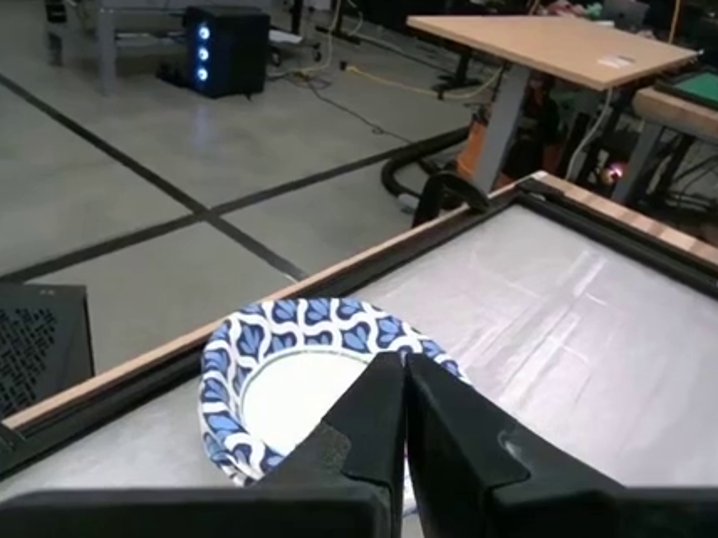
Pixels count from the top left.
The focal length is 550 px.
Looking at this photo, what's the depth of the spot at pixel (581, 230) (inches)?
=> 30.8 in
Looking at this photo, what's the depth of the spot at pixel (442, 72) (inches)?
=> 184.1 in
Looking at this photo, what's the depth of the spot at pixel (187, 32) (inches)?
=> 122.6 in
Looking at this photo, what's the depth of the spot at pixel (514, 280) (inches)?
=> 25.0 in
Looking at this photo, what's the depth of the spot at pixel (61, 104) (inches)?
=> 109.9 in
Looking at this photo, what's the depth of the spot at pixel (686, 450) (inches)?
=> 18.1 in
